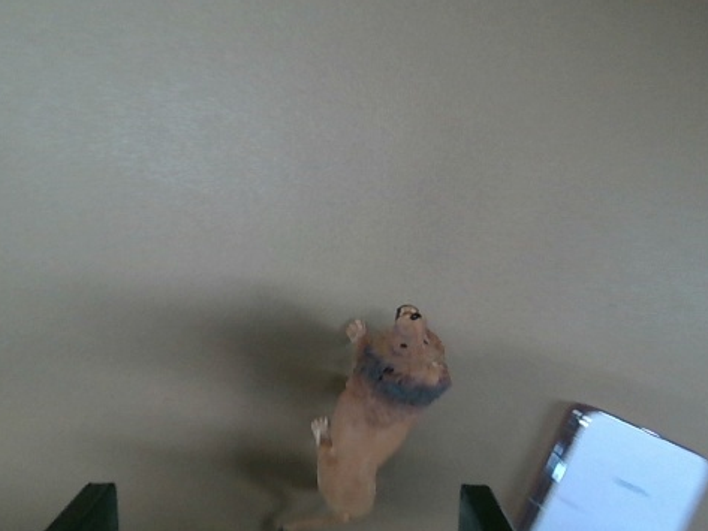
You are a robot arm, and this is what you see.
Operator: Work out how far the lion at (379, 421) is from the camera's viewpoint. Answer in a sentence.
Robot: Its depth is about 224 mm.
Operator: Work out how far the phone at (612, 507) is from the camera's viewpoint. Answer in a sentence.
Robot: Its depth is about 292 mm.
Operator: Work out how far pixel (124, 17) is from the camera's viewpoint. Answer in a sentence.
Robot: Its depth is about 249 mm.
Operator: Work out how far pixel (101, 253) is from the camera's viewpoint. Answer in a sentence.
Robot: Its depth is about 253 mm.
Operator: Work out how far pixel (419, 48) is from the camera's viewpoint. Answer in a sentence.
Robot: Its depth is about 272 mm.
Operator: Work out how far pixel (671, 258) is from the camera's viewpoint. Answer in a sentence.
Robot: Its depth is about 300 mm.
